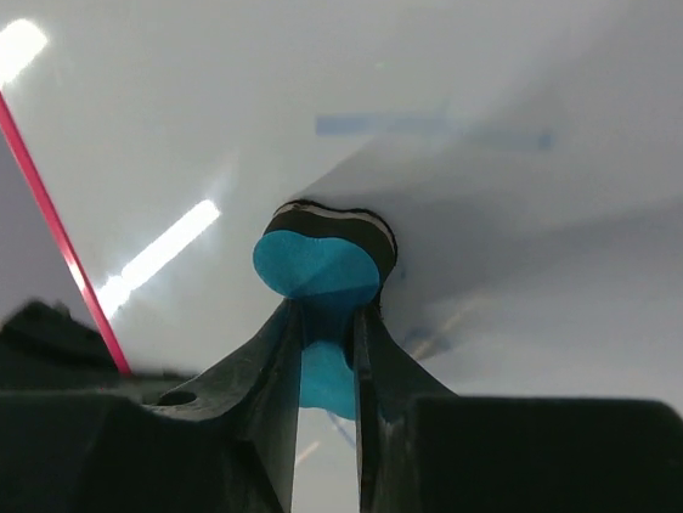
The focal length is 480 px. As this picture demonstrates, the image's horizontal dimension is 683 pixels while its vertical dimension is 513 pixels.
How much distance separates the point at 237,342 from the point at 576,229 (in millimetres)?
126

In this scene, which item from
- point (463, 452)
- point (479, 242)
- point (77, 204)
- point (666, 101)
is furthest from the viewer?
point (77, 204)

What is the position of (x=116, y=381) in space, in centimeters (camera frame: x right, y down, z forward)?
(-10.1, 5.6, 21.4)

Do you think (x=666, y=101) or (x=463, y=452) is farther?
(x=666, y=101)

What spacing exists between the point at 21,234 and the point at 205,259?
0.577 metres

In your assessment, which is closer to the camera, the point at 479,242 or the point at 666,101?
the point at 666,101

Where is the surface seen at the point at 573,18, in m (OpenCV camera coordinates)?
(0.048, -0.049, 0.097)

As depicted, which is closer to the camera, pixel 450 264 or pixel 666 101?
pixel 666 101

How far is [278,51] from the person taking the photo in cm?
11.9

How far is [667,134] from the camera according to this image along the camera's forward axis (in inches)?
4.06

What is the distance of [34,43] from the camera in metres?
0.139

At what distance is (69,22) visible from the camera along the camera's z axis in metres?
0.132

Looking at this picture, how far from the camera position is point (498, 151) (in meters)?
0.116

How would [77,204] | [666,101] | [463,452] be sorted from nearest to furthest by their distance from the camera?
[463,452] → [666,101] → [77,204]

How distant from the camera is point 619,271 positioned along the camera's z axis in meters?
0.123

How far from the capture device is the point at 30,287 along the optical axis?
2.023 feet

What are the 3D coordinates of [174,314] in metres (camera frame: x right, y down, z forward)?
(-0.065, 0.022, 0.185)

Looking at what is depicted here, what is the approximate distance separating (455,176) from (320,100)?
4.0 centimetres

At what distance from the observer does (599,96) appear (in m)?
0.103

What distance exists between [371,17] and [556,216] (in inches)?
2.62

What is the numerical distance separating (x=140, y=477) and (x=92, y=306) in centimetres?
17.7

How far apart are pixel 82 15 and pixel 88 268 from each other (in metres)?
0.093

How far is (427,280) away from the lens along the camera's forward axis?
14.3cm
